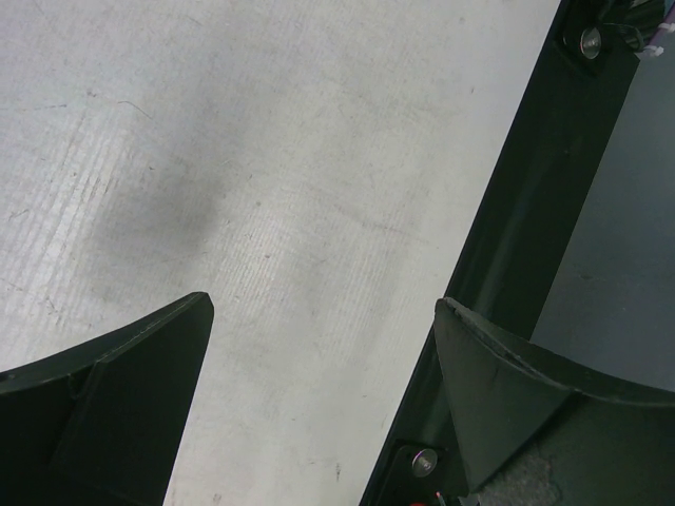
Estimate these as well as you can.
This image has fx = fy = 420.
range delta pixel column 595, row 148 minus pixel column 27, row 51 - 8.2 inches
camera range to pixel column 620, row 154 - 18.2 inches
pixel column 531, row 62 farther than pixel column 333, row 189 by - 2.5 inches
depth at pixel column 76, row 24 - 9.4 inches
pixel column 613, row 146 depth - 17.9 inches
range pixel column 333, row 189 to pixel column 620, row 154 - 14.0 inches
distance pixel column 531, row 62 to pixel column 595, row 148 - 5.0 inches
